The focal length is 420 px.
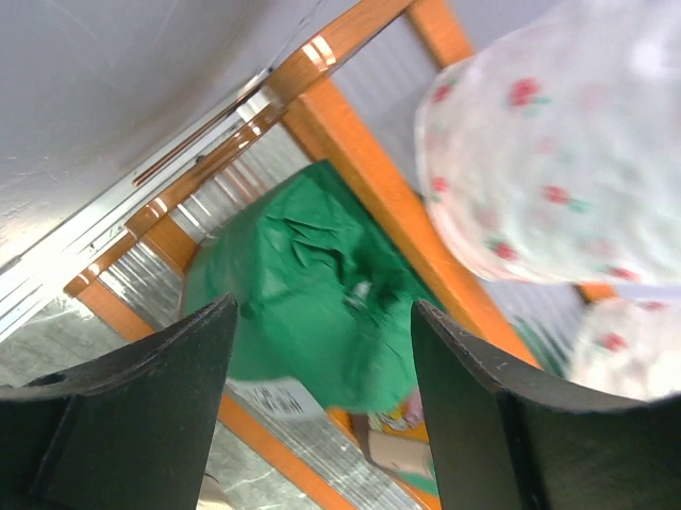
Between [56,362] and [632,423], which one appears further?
[56,362]

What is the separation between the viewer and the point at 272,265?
0.153 meters

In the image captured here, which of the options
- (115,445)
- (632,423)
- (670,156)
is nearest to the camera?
(632,423)

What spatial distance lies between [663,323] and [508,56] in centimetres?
14.9

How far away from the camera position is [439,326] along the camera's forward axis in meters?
0.114

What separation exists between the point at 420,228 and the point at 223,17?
0.460ft

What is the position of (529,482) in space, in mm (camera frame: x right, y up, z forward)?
(29, -34, 62)

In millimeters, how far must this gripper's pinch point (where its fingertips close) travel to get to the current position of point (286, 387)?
37

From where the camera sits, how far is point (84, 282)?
32.7 centimetres

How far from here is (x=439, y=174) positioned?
6.49 inches

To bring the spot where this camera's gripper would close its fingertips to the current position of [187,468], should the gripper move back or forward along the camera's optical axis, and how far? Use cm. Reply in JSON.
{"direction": "back", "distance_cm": 4.4}

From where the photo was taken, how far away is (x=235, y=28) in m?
0.236

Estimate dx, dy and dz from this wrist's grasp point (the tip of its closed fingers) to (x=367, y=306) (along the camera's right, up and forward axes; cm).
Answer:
(1.8, -0.3, 3.1)

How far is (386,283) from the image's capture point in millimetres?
193

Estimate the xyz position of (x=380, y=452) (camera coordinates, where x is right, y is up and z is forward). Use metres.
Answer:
(0.027, -0.127, 0.270)

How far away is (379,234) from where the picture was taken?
0.183m

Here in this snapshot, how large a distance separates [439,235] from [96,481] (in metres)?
0.142

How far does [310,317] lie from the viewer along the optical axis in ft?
0.516

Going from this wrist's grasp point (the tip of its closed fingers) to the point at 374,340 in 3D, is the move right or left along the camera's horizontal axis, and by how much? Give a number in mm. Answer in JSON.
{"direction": "right", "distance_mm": 21}

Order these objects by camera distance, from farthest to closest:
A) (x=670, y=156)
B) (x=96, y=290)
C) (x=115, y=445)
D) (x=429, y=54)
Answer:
(x=96, y=290) > (x=429, y=54) > (x=670, y=156) > (x=115, y=445)

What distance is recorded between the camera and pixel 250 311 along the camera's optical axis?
0.150m

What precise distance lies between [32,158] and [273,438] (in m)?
0.328

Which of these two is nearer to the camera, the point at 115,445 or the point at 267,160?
the point at 115,445

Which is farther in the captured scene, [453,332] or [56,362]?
[56,362]

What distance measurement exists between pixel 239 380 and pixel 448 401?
0.362 ft

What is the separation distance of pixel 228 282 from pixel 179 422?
78mm

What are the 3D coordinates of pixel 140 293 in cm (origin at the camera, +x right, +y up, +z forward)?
(-17.8, -3.3, 37.4)
